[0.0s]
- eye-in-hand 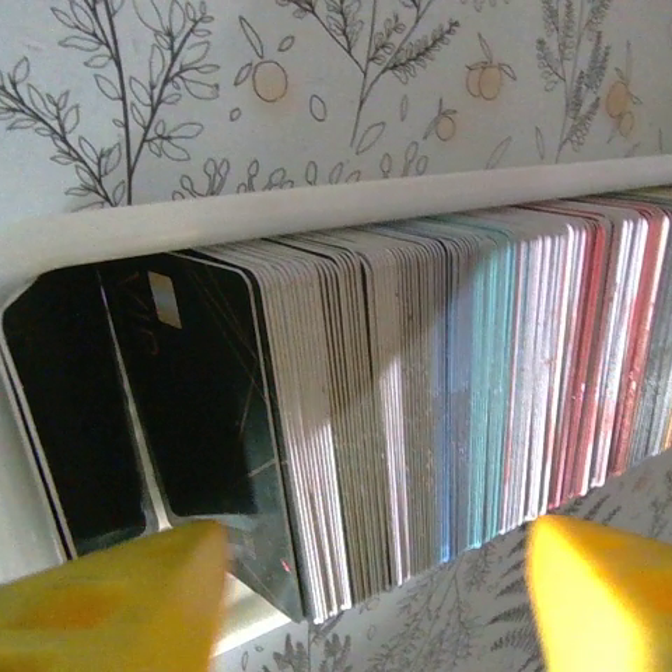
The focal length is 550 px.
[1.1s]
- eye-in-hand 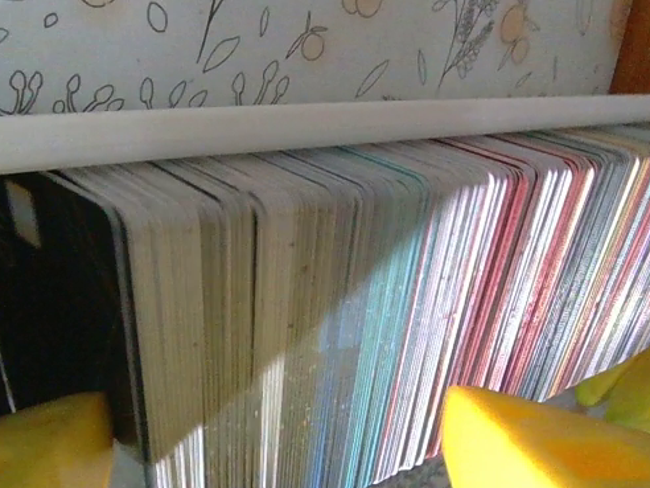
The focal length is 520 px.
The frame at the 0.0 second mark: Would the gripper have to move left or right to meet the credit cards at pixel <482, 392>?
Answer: right
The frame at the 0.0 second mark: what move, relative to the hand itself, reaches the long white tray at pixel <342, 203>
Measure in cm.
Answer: 0.7 left; 5.0 up; 3.7 forward
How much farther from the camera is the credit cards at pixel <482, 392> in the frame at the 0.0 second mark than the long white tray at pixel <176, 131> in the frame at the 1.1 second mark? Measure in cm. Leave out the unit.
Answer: 3.1
